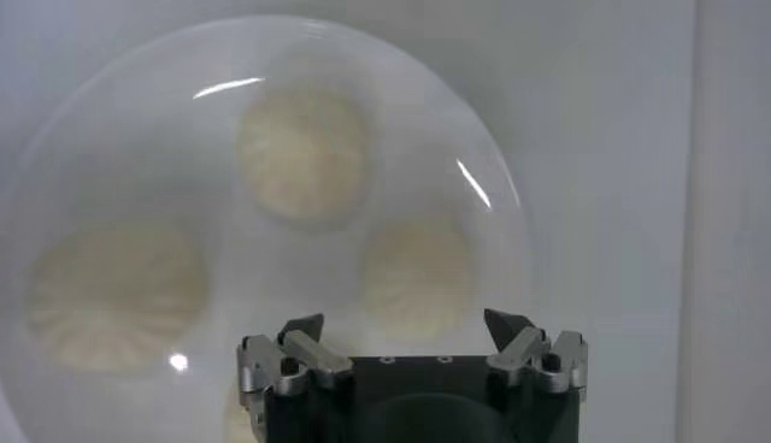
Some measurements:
Q1. check: width of the bun at column 416, row 276 < 5.1 centimetres?
(a) Yes
(b) No
A1. b

